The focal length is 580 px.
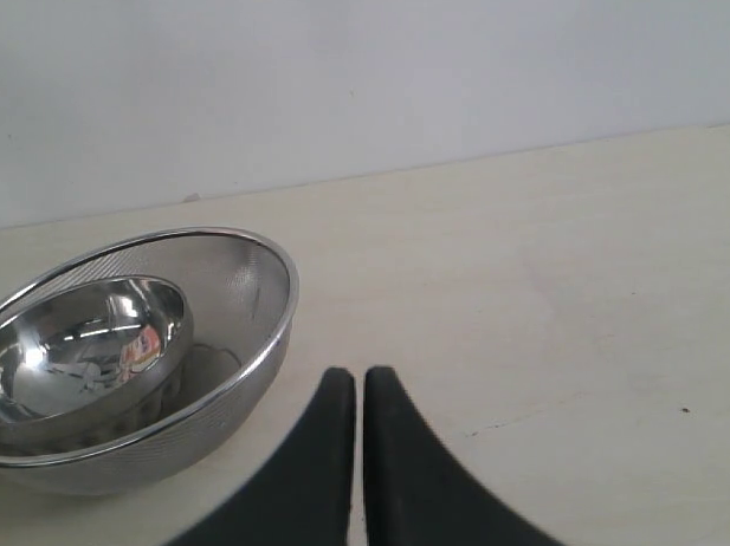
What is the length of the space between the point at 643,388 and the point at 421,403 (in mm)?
131

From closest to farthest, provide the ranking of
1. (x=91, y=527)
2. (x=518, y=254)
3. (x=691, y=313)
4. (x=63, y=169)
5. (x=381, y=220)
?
(x=91, y=527) < (x=691, y=313) < (x=518, y=254) < (x=381, y=220) < (x=63, y=169)

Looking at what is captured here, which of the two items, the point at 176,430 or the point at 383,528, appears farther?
the point at 176,430

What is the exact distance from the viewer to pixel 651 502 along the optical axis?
11.43 inches

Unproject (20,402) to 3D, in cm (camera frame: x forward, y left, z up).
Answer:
(37.7, 21.8, -8.2)

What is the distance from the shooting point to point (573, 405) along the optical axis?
34.8 cm

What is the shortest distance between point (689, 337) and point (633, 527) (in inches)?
5.95

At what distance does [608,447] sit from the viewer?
12.63 inches

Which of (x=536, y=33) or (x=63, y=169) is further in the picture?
(x=63, y=169)

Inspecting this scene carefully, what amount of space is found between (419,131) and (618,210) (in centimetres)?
23.7

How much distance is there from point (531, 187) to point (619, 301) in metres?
0.209

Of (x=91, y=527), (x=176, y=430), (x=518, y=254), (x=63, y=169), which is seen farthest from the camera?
(x=63, y=169)

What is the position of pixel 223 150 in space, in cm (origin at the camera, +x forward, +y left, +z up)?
(66.1, 16.2, 14.0)

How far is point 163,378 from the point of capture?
1.119 feet

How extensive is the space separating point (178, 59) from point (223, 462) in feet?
1.413

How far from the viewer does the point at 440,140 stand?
26.31 inches

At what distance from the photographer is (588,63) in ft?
2.054

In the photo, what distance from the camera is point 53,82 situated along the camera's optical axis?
60.7 centimetres

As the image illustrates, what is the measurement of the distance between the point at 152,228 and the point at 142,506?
1.231 feet

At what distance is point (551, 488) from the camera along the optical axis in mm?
305

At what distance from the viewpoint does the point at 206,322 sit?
17.36 inches

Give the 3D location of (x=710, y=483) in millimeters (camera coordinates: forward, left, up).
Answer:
(294, -170, -103)

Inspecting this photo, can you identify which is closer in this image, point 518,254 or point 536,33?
point 518,254
